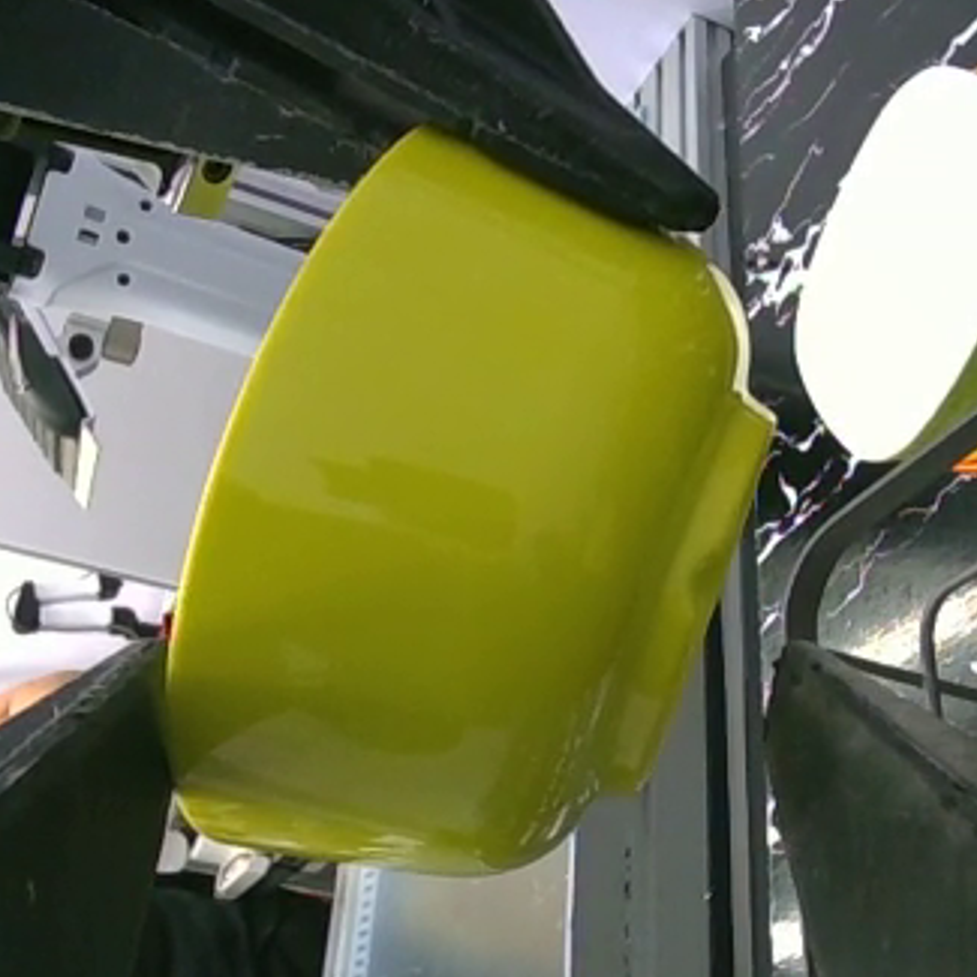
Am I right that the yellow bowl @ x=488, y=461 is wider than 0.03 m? yep
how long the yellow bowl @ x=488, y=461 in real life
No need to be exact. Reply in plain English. My estimate is 0.09 m.
